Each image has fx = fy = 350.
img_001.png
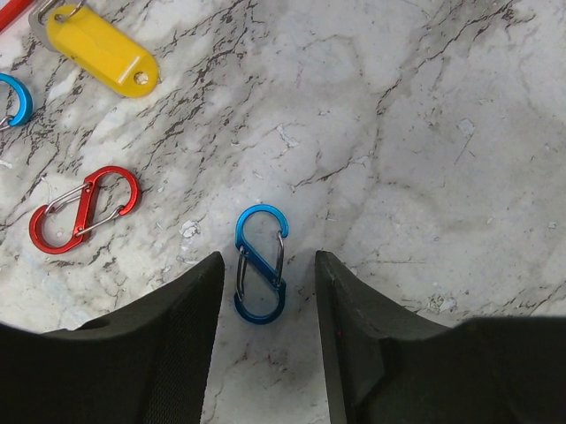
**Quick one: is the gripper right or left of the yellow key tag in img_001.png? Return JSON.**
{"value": "right"}

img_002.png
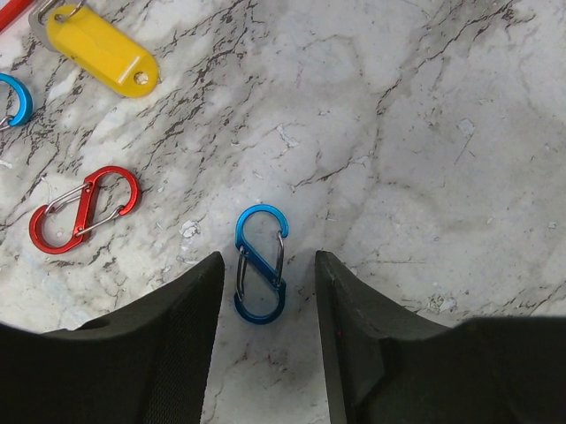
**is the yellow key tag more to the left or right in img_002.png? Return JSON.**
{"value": "left"}

